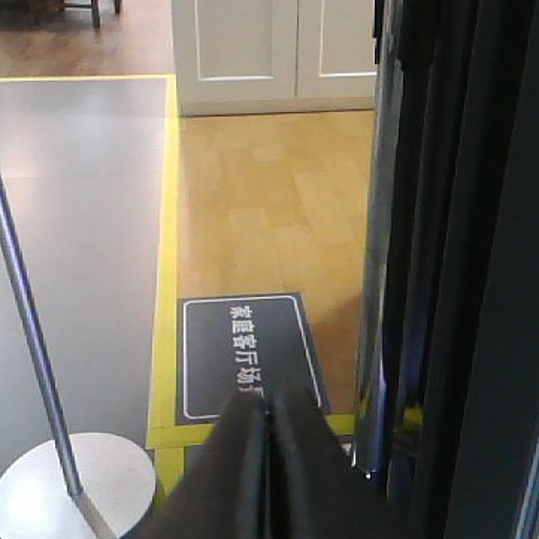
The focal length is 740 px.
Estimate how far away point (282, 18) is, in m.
2.929
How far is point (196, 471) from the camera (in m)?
0.090
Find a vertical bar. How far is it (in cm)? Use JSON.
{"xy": [18, 285], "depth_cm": 104.2}
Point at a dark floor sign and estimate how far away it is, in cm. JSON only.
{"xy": [244, 344], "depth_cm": 168.9}
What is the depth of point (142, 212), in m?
2.276
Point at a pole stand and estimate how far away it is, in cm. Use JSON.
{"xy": [45, 524], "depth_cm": 120.9}
